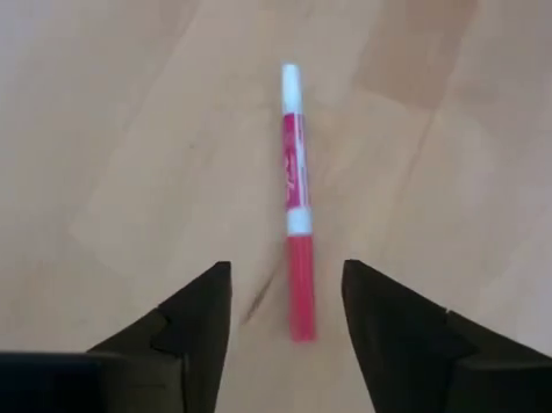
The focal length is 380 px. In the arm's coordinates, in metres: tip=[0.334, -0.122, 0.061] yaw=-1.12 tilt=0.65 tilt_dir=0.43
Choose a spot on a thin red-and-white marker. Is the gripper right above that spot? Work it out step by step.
Thin red-and-white marker: at (294, 209)
Where the gripper would land: (261, 296)
Offset right in the picture ≈ 0.016 m
Offset up in the picture ≈ 0.041 m
Picture right, in the arm's axes = (cos(yaw), sin(yaw)) = (cos(-1.12), sin(-1.12)) = (0.436, -0.900)
Picture up, in the arm's axes = (-sin(yaw), cos(yaw)) = (0.900, 0.436)
Move = offset right × picture right + offset up × picture up = 0.016 × (0.436, -0.900) + 0.041 × (0.900, 0.436) = (0.044, 0.003) m
Goal = tip + move = (0.334, -0.122) + (0.044, 0.003) = (0.378, -0.119) m
Length of the move = √(0.044² + 0.003²) = 0.044 m
Lined up (within 0.02 m)? 0.044 ≥ 0.02, so no
